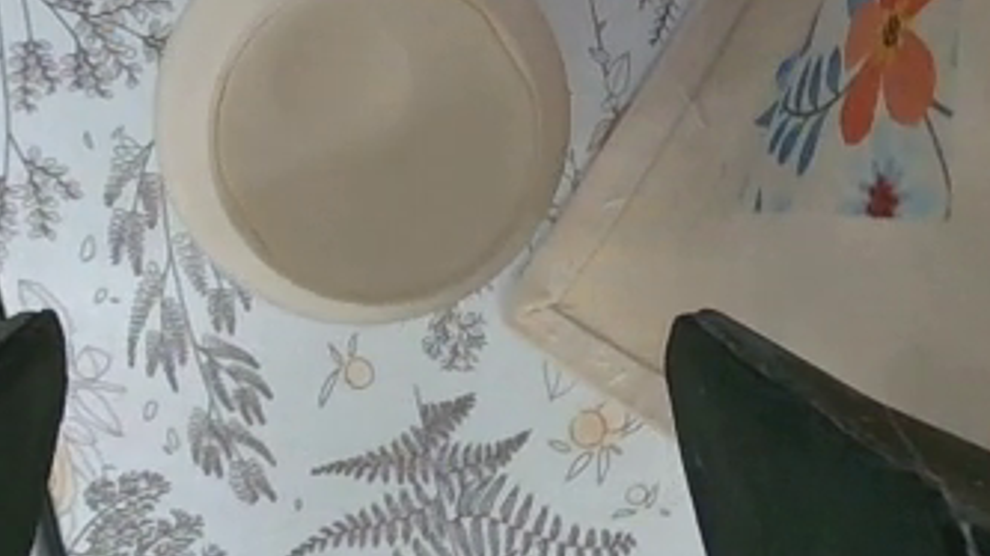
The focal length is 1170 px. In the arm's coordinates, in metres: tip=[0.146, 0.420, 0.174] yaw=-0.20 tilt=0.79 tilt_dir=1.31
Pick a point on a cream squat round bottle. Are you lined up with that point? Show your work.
Cream squat round bottle: pixel (364, 111)
Spot straight below the gripper: (362, 304)
Error right in the image ≈ 0.001 m
Error up in the image ≈ 0.028 m
Image right, in the arm's axes = (cos(yaw), sin(yaw)) = (cos(-0.20), sin(-0.20)) = (0.980, -0.199)
Image up, in the arm's axes = (-sin(yaw), cos(yaw)) = (0.199, 0.980)
Move = error right × image right + error up × image up = 0.001 × (0.980, -0.199) + 0.028 × (0.199, 0.980) = (0.007, 0.027) m
Goal = tip + move = (0.146, 0.420) + (0.007, 0.027) = (0.153, 0.447) m
Distance to move = √(0.007² + 0.027²) = 0.028 m
Lined up (within 0.02 m)? 0.028 ≥ 0.02, so no
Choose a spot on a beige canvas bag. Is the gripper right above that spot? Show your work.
Beige canvas bag: pixel (958, 200)
Spot straight below the gripper: (362, 304)
Error right in the image ≈ 0.087 m
Error up in the image ≈ 0.014 m
Image right, in the arm's axes = (cos(yaw), sin(yaw)) = (cos(-0.20), sin(-0.20)) = (0.980, -0.199)
Image up, in the arm's axes = (-sin(yaw), cos(yaw)) = (0.199, 0.980)
Move = error right × image right + error up × image up = 0.087 × (0.980, -0.199) + 0.014 × (0.199, 0.980) = (0.088, -0.004) m
Goal = tip + move = (0.146, 0.420) + (0.088, -0.004) = (0.234, 0.416) m
Distance to move = √(0.088² + (-0.004)²) = 0.088 m
Lined up (within 0.02 m)? 0.088 ≥ 0.02, so no
